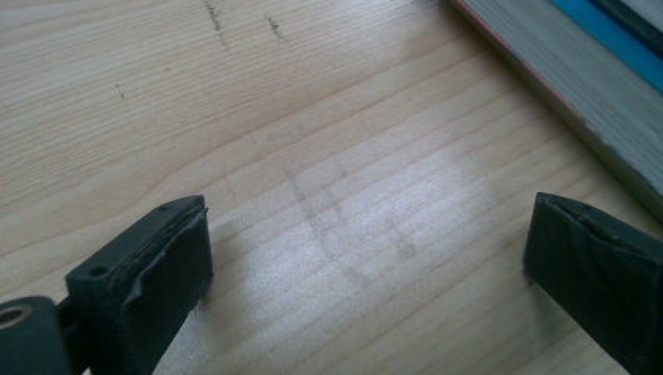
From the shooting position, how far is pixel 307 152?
11.5 centimetres

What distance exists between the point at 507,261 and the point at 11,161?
0.543 ft

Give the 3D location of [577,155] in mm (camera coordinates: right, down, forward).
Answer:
(83, -11, 113)

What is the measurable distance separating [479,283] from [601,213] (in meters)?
0.04

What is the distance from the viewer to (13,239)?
0.10 metres

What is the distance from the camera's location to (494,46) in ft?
0.41

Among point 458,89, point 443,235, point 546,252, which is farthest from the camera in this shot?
point 458,89

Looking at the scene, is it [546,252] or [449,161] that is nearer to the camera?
[546,252]

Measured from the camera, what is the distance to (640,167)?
93 millimetres

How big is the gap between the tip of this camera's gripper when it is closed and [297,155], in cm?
2.8

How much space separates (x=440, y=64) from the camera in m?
0.13

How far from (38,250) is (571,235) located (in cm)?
14.6

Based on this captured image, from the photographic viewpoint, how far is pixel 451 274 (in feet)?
0.33

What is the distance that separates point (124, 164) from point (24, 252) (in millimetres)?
38

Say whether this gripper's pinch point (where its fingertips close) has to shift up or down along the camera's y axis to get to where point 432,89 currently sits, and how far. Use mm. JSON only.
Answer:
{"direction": "up", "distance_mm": 43}

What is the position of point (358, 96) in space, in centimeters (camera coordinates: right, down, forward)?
(1.0, -3.3, 12.4)

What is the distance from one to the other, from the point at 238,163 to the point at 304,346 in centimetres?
6.1

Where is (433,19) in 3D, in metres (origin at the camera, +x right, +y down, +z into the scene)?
(0.042, -0.069, 0.138)

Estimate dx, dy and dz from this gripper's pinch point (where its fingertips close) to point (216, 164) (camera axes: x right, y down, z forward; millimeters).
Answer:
(-48, -15, 0)

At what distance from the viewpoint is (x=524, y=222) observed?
0.10 meters

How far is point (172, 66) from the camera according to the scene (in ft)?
0.43

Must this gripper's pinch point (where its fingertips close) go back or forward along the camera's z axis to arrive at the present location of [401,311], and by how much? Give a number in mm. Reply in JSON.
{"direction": "back", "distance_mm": 18}

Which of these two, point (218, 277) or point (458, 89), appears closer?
point (218, 277)

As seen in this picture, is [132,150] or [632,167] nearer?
[632,167]

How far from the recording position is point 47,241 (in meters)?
0.10

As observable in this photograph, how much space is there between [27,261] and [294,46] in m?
0.12

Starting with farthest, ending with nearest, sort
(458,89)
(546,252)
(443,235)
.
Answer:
(458,89), (443,235), (546,252)
